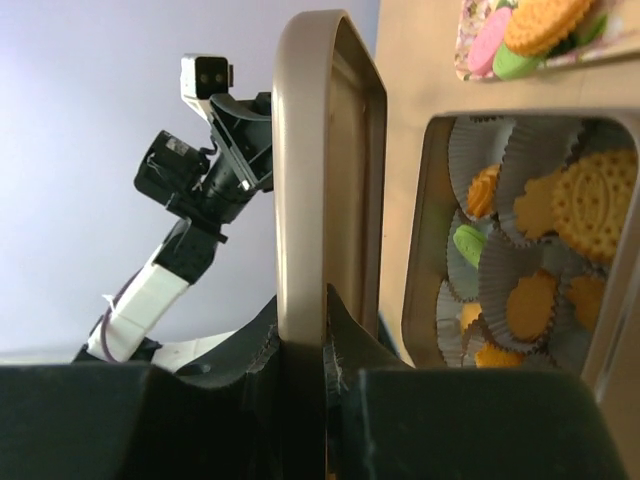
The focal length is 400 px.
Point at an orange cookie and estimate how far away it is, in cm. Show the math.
Location: (592, 192)
Edge pixels: (576, 251), (604, 152)
Apparent size = sqrt((604 - 576)^2 + (251 - 152)^2) = 103 px
Real size: about 4.4 cm
Depth = focal length * real size / apparent size = 400 * 4.4 / 103 = 17.1 cm
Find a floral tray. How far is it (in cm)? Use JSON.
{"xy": [616, 39], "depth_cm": 18.3}
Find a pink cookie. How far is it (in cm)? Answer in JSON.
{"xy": [490, 37], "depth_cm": 27.5}
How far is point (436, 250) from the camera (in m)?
0.317
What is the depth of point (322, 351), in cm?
8.8
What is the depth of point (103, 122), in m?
0.716
